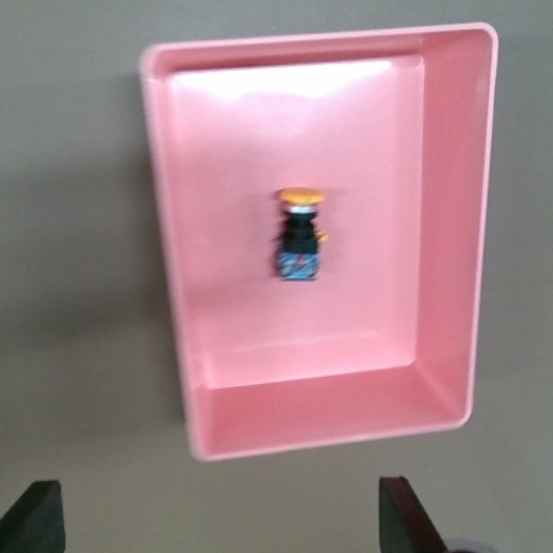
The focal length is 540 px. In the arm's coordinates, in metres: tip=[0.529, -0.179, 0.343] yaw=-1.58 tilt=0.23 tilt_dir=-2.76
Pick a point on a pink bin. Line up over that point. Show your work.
Pink bin: at (372, 117)
Where the gripper would land: (206, 236)
Offset right in the image: about 0.148 m
Offset up in the image: about 0.102 m
Image right, in the arm's axes = (cos(yaw), sin(yaw)) = (cos(-1.58), sin(-1.58)) = (-0.009, -1.000)
Image up, in the arm's axes = (-sin(yaw), cos(yaw)) = (1.000, -0.009)
Move = offset right * image right + offset up * image up = 0.148 * (-0.009, -1.000) + 0.102 * (1.000, -0.009) = (0.101, -0.149) m
New position = tip + move = (0.529, -0.179) + (0.101, -0.149) = (0.630, -0.328) m
Length of the move = sqrt(0.101^2 + (-0.149)^2) = 0.180 m
Lined up to begin with (within 0.02 m)? 0.180 >= 0.02, so no
